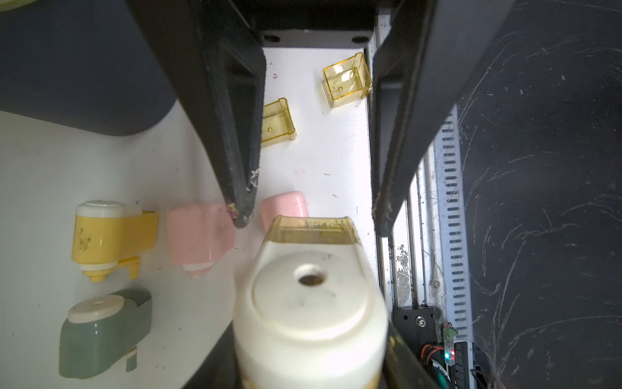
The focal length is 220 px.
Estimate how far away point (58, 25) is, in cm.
16.2
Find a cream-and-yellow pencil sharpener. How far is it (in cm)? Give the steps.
Location: (115, 230)
Edge pixels: (111, 272), (118, 201)
Apparent span = √((118 − 111)² + (272 − 201)²) = 71 px
True span ≈ 8.0 cm
Distance = focal length × true span / apparent span = 220 × 8.0 / 71 = 24.8 cm
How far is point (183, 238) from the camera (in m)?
0.24
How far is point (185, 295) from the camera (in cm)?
31.8
